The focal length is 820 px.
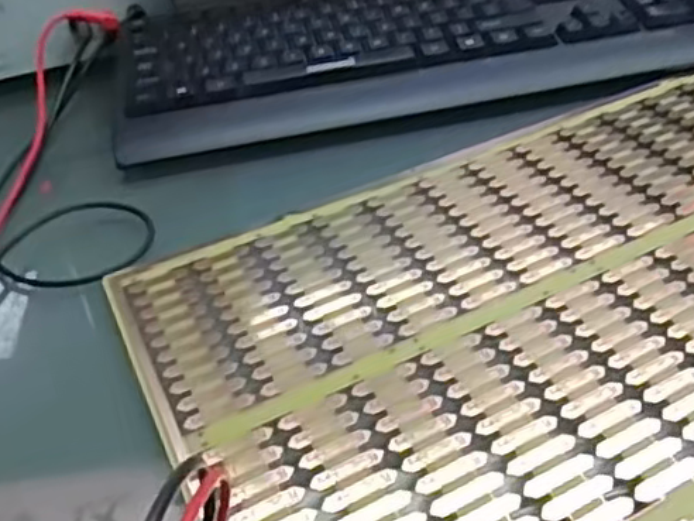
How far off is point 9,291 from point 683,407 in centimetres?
32.7

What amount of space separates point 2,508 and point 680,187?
1.161ft

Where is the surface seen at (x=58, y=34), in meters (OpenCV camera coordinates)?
(-0.206, -0.163, 0.606)

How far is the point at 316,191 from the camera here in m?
0.564

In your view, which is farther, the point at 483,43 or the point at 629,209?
the point at 483,43

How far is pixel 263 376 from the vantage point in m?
0.359

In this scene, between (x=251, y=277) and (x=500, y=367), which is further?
(x=251, y=277)

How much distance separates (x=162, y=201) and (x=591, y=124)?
0.893 ft

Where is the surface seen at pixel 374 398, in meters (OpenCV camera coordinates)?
(0.012, 0.057, 0.340)

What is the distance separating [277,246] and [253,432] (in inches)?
4.77

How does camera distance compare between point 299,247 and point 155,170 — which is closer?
point 299,247

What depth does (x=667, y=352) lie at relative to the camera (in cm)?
34.0

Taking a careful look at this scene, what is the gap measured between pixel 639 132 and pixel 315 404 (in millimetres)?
270

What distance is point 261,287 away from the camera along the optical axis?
406 mm

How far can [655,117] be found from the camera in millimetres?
488

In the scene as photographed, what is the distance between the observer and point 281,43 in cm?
56.1

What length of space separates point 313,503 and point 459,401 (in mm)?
71

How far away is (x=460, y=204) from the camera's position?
0.440 metres

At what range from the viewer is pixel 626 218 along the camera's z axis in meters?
0.414

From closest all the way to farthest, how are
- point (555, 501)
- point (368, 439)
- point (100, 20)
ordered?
point (555, 501) → point (368, 439) → point (100, 20)

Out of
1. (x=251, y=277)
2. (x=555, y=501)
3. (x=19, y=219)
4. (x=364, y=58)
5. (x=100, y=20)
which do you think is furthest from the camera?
(x=100, y=20)

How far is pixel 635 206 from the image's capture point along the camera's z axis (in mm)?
421

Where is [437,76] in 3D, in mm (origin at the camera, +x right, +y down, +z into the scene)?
(61, -123, 544)
